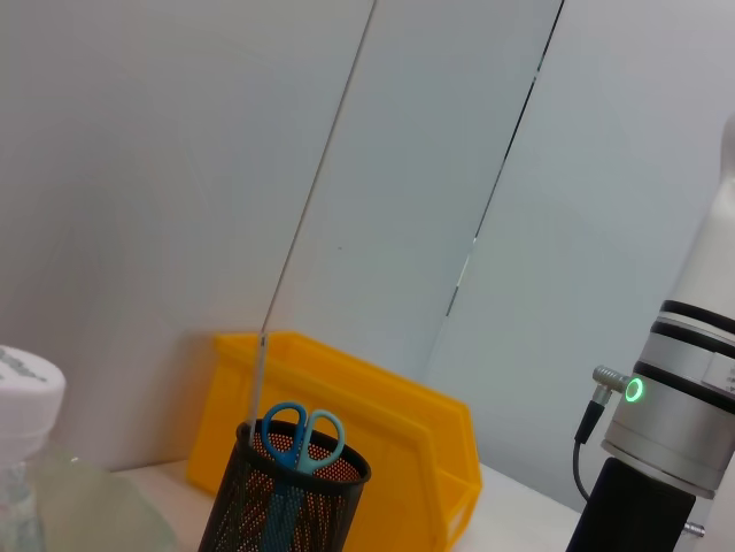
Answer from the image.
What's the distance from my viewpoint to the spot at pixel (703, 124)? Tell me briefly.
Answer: Approximately 34.3 inches.
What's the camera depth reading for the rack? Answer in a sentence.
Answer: I don't see a rack.
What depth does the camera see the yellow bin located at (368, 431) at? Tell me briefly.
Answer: Approximately 19.5 inches.
